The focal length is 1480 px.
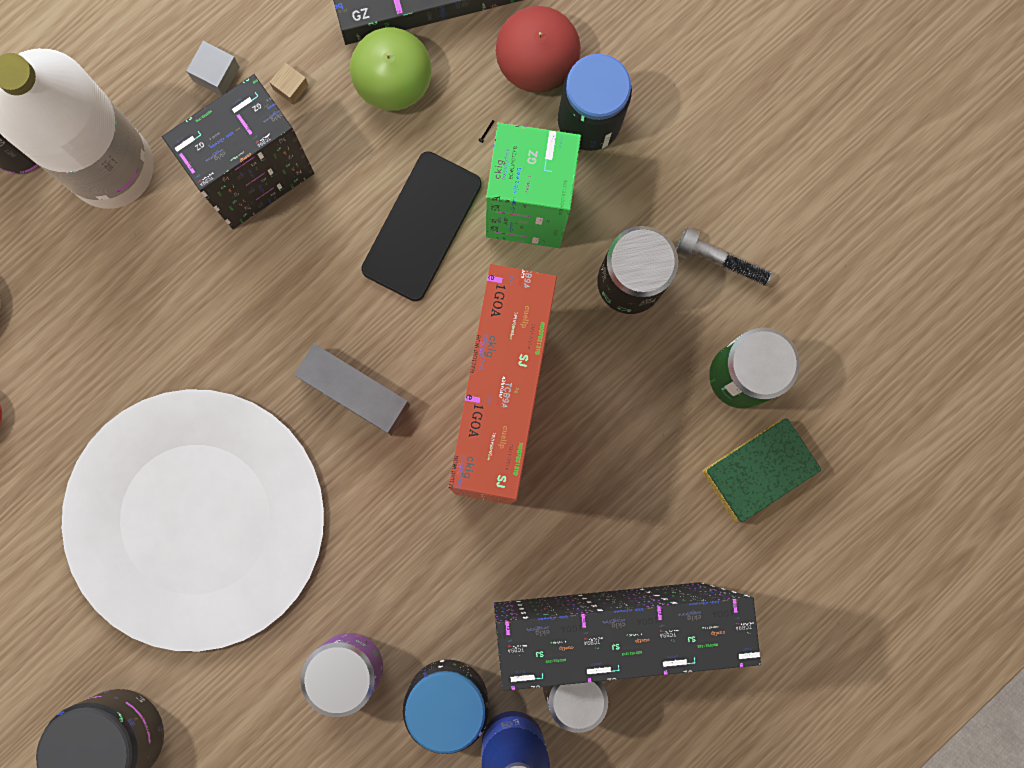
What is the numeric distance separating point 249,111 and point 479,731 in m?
0.593

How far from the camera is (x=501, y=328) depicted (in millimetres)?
1161

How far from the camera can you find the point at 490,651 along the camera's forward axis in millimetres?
1442

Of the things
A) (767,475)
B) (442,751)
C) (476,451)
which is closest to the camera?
(476,451)

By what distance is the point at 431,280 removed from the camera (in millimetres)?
1468

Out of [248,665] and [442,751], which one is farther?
[248,665]

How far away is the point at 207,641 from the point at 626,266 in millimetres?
538

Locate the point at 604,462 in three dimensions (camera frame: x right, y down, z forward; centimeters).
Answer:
(9.1, 7.8, 146.1)

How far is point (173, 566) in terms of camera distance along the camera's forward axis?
1.439 meters

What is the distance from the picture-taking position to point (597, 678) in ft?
3.792

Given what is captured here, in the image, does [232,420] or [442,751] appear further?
[232,420]

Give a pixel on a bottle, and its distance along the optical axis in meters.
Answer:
(72, 128), 1.238 meters

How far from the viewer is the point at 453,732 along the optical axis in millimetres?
1337

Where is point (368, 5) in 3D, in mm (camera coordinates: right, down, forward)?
(-141, -372, 1454)

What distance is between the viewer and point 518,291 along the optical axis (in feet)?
3.817

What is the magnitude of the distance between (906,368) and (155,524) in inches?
29.83

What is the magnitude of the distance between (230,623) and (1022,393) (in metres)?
0.813

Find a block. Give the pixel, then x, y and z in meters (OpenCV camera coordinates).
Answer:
[213, 68], at (-0.294, -0.310, 1.455)

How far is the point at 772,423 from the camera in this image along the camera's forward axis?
1468 mm
